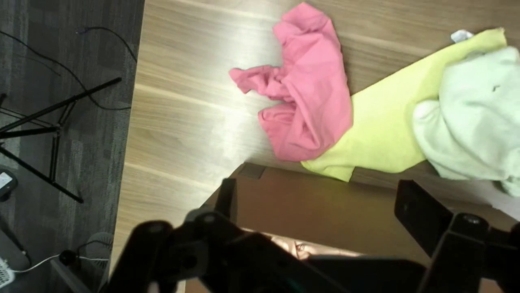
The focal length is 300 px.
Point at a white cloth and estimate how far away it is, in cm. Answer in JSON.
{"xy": [466, 124], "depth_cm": 46.4}
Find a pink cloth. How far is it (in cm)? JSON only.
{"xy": [306, 123], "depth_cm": 47.6}
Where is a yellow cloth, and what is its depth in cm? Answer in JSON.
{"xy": [378, 145], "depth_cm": 53.0}
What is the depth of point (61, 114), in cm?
146.4
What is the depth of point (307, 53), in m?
0.467
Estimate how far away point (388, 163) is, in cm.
52.9
